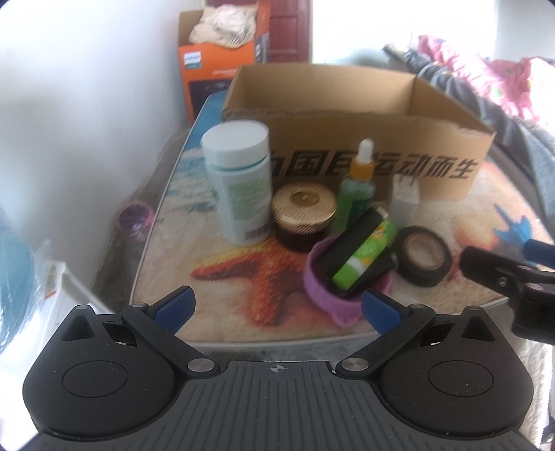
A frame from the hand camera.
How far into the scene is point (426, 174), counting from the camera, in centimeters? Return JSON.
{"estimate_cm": 25.4}
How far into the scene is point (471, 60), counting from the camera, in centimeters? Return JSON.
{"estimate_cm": 61.5}
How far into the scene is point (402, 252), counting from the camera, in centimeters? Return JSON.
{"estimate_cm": 22.0}
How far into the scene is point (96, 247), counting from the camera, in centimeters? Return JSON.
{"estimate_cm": 75.2}
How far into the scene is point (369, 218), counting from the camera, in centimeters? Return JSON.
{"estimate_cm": 20.3}
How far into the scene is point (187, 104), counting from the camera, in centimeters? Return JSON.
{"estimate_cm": 129.5}
